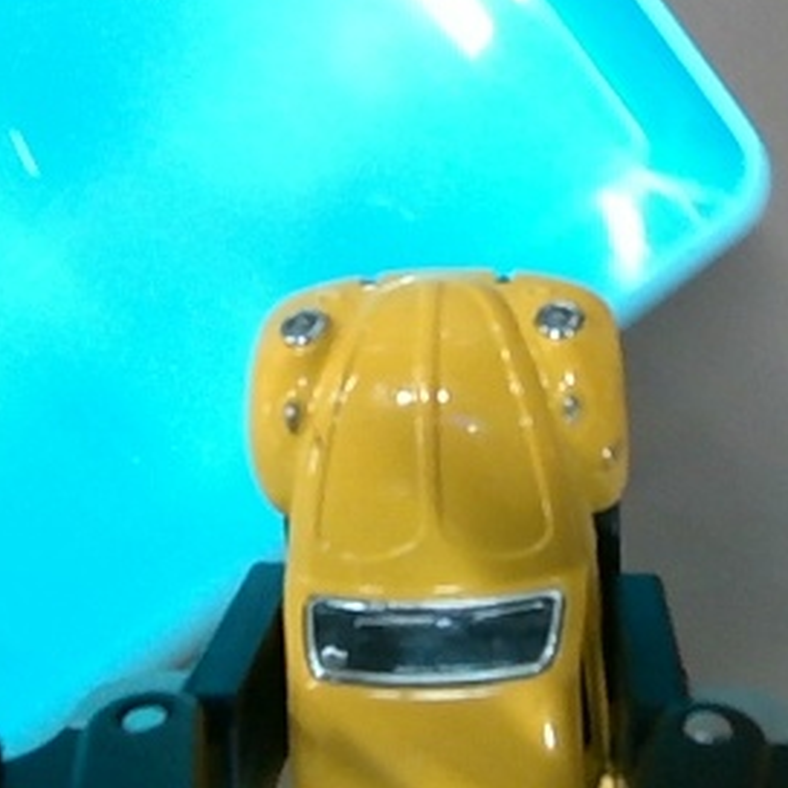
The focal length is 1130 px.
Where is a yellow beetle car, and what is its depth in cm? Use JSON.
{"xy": [436, 409], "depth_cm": 12.8}
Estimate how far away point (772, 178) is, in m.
0.332
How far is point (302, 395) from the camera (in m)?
0.133
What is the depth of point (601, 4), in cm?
27.0
